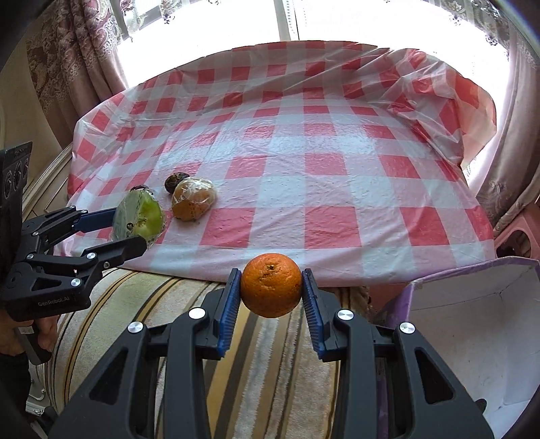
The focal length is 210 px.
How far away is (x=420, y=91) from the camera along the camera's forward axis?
0.833ft

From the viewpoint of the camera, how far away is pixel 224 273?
19.3cm

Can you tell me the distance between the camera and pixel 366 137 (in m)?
0.311

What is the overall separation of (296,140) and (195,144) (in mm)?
206

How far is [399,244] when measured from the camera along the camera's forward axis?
0.593 feet

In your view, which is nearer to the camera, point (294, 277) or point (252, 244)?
point (294, 277)

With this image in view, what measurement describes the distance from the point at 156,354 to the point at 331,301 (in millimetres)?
81

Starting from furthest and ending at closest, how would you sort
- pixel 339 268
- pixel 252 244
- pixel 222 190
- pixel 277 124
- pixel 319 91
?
pixel 319 91, pixel 277 124, pixel 222 190, pixel 252 244, pixel 339 268

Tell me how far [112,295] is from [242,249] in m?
0.154

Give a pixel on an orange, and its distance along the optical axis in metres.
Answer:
(271,284), 0.102 metres

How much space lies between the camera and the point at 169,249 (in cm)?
22.2

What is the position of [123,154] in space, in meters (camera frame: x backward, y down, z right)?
(-0.453, -0.196, -0.415)

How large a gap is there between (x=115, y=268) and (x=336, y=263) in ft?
0.894

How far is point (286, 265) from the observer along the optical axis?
110 millimetres

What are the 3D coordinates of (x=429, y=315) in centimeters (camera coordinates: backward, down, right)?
(-18.4, 11.4, 19.7)

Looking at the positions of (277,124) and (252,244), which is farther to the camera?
(277,124)

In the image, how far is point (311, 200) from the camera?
23.6cm

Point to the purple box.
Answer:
(473, 304)

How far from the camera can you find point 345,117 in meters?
0.373
